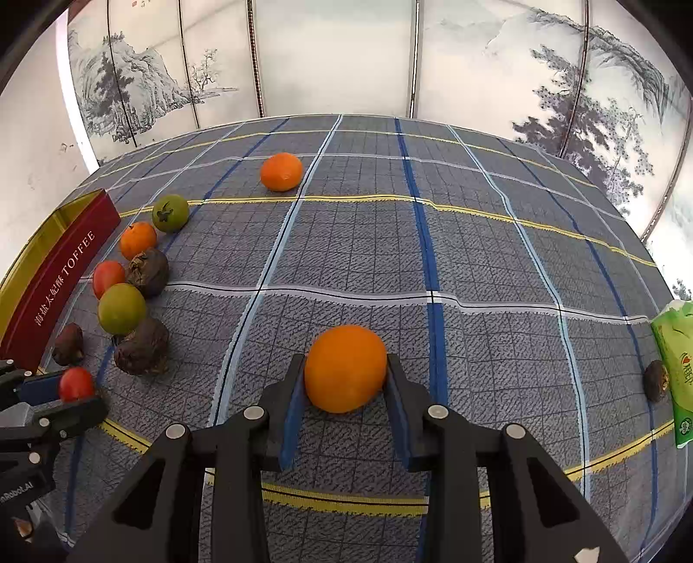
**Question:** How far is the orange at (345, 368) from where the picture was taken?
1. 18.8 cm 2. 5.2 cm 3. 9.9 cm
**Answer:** 3

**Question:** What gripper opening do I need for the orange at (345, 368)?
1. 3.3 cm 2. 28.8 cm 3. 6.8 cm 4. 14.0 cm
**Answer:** 1

